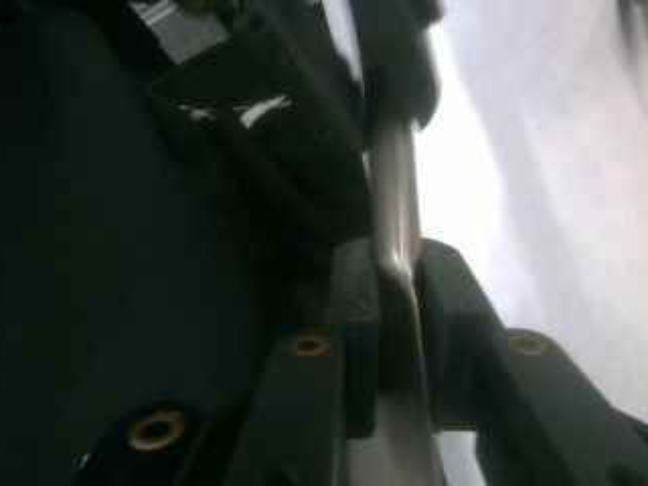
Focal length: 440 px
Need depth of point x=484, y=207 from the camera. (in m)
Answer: About 0.15 meters from the camera.
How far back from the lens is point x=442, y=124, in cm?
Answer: Roughly 16 centimeters.
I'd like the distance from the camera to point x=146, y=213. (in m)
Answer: About 0.21 meters.
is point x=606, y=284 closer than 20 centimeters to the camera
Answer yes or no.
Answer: Yes
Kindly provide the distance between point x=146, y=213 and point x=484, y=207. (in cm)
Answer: 15 centimeters or so.
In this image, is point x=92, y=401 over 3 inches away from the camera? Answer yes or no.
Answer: Yes
